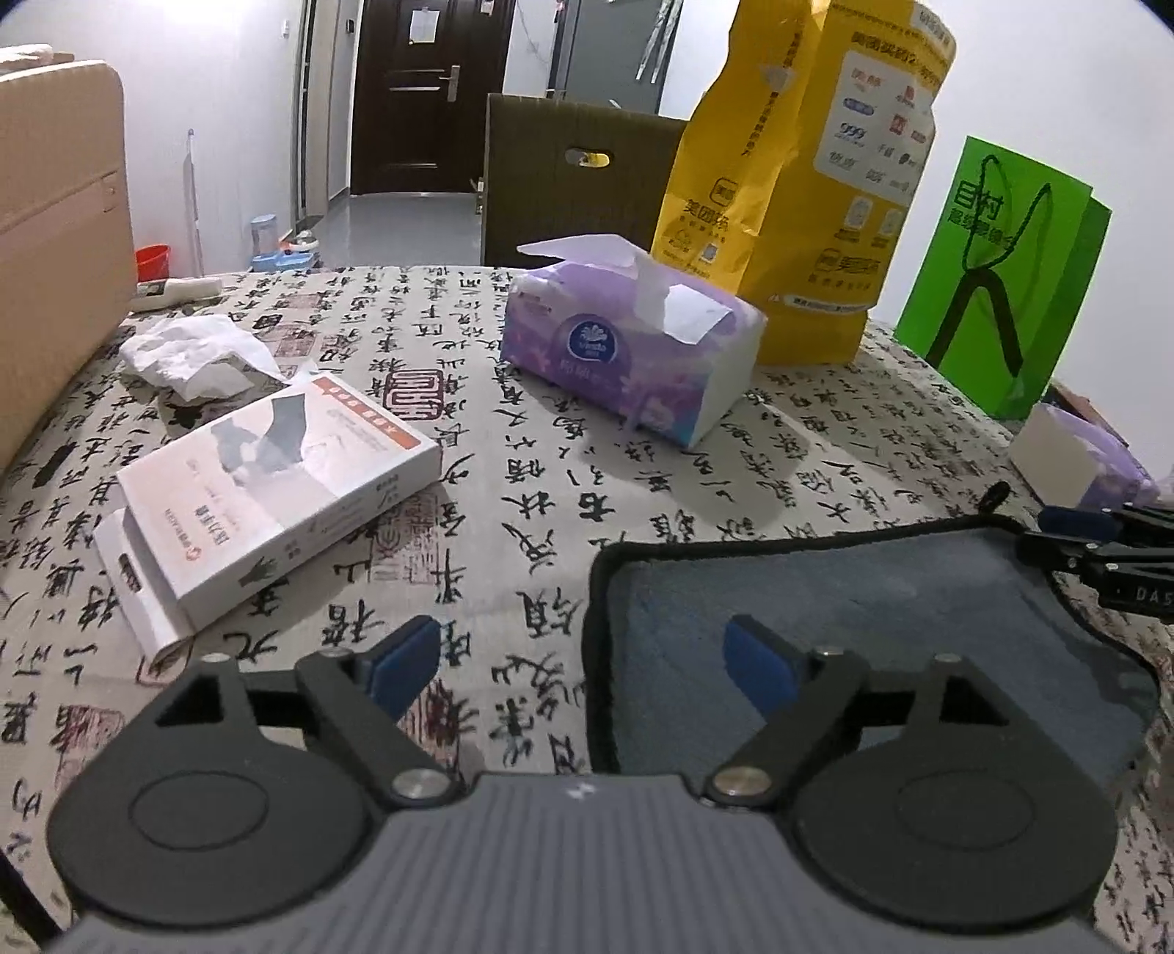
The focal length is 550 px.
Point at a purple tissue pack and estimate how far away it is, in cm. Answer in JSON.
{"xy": [637, 336], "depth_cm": 26.7}
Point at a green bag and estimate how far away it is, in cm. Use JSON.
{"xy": [992, 306], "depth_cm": 41.5}
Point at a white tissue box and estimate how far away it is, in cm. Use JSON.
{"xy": [238, 501], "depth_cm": 18.4}
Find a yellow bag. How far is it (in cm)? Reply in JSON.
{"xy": [800, 157], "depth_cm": 27.8}
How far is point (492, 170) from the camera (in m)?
0.869
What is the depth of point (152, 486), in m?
0.179
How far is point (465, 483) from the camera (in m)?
0.248
